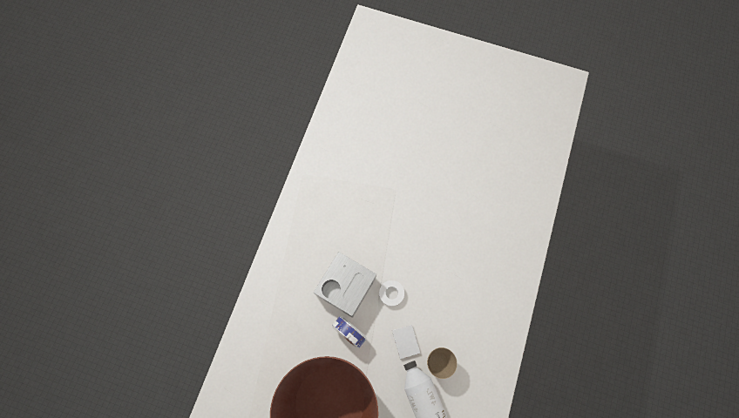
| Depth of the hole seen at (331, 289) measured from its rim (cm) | 3.7 |
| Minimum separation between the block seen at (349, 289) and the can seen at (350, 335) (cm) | 1.1 |
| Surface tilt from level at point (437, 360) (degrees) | 0 |
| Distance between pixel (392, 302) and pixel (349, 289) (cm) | 12.3 |
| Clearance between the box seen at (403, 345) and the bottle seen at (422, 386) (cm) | 1.5 |
